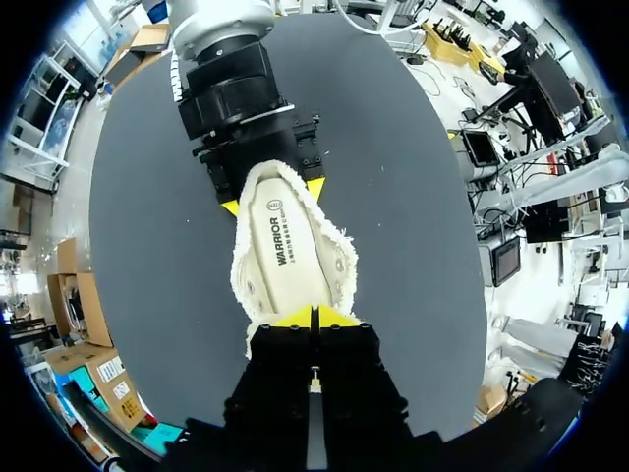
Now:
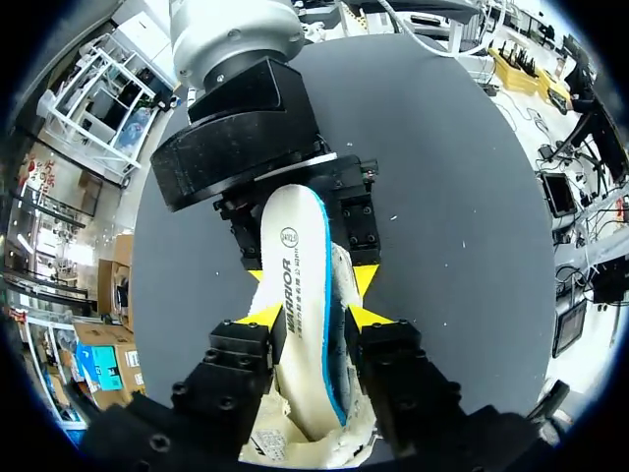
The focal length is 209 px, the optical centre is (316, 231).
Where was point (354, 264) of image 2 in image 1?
[308, 179]
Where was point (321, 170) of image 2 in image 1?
[285, 116]
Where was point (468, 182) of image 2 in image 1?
[386, 128]
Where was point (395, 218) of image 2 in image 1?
[328, 153]
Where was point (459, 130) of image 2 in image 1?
[379, 92]
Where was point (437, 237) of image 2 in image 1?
[365, 165]
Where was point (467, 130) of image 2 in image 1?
[386, 92]
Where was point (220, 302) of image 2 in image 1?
[196, 246]
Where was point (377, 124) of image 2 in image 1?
[314, 88]
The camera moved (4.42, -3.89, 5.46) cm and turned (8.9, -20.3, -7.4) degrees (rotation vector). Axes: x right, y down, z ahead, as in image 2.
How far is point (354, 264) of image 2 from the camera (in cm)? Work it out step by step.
Match in image 1: (308, 179)
Lens distortion: small
Corrected for the turn = (308, 179) rotated by (-8.9, 20.3, 7.4) degrees = (388, 215)
Shift in y = 215 - 264 = -49 px
Pixels from centre = 215 - 231 = -16 px
Depth = (focal length * move down - pixels from centre * move ahead) / shift = (209 * (-3.89) - (-16) * 5.46) / (-49) = (-813.01 - (-87.36)) / (-49) = -725.65 / (-49) = 14.8 cm
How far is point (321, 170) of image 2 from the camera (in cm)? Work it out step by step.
Match in image 1: (285, 116)
Lens distortion: too large to triangulate
Depth ≈ 11.5 cm
